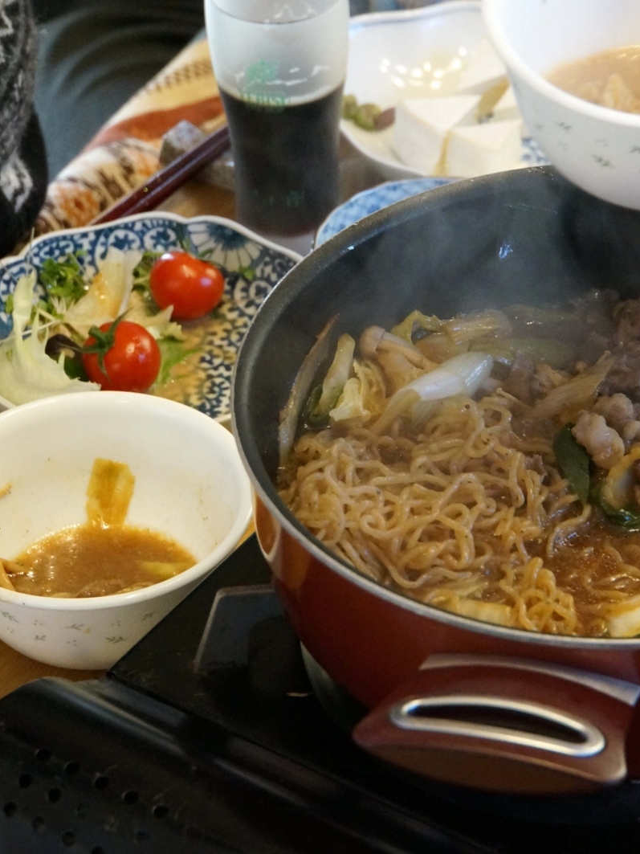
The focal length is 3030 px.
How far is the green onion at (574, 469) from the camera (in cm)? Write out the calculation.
Edge pixels: (554, 440), (589, 493)
Physical size ≈ 2.4 cm
Apparent size = sqrt((589 - 554)^2 + (493 - 440)^2) = 64 px
Depth = focal length * physical size / apparent size = 3030 * 2.4 / 64 = 113.6 cm
